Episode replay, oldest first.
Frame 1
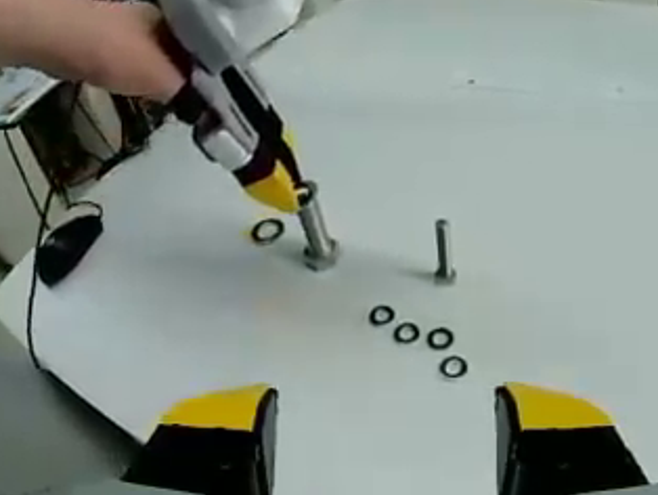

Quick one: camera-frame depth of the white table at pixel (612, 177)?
380 mm
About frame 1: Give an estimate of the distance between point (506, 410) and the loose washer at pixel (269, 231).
364 mm
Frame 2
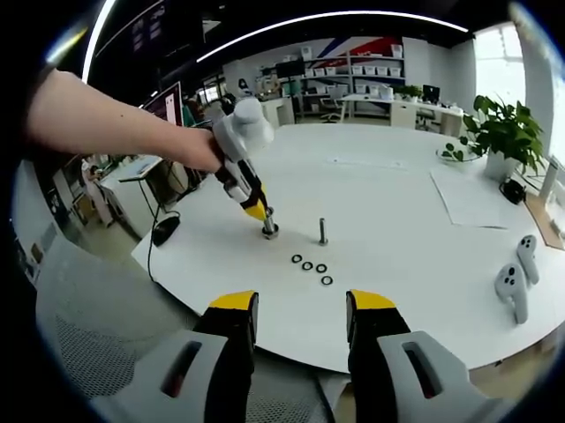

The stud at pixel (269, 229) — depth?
371 mm
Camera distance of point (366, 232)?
352 mm
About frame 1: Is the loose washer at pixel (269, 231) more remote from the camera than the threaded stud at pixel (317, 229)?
yes
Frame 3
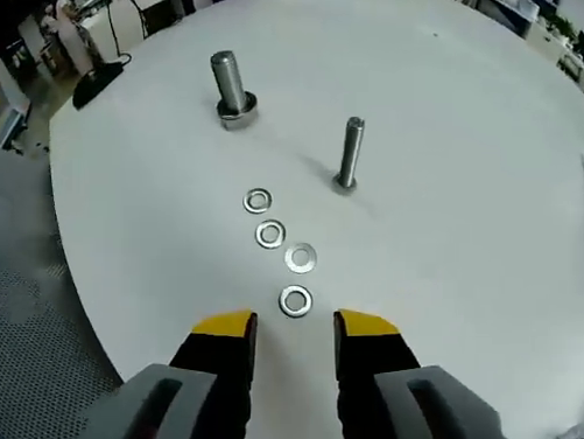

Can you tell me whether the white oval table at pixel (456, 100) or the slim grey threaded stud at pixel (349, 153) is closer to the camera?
the slim grey threaded stud
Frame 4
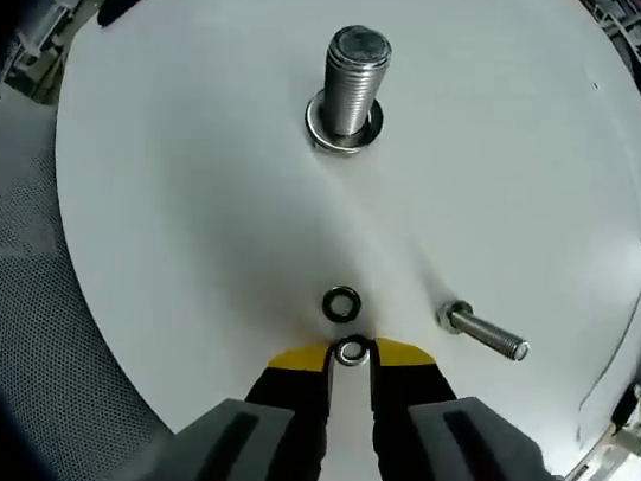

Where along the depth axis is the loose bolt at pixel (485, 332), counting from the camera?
84 mm
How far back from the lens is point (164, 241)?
119 mm
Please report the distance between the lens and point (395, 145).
119 mm
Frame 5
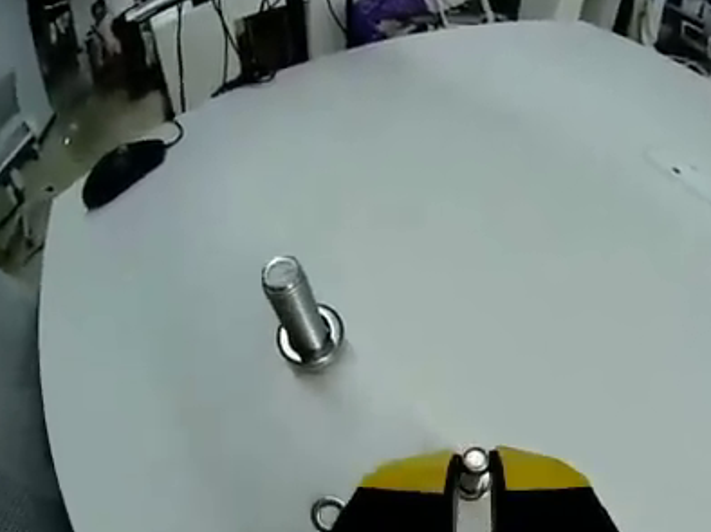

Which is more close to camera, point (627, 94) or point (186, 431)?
point (186, 431)
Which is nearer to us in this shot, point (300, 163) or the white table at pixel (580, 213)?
the white table at pixel (580, 213)
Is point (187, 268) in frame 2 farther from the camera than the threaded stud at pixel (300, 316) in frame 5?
yes
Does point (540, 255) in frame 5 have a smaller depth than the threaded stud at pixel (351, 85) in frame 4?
no
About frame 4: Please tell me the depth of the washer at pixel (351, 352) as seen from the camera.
119 mm
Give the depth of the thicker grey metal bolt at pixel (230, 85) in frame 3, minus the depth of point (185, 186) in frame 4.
43 mm
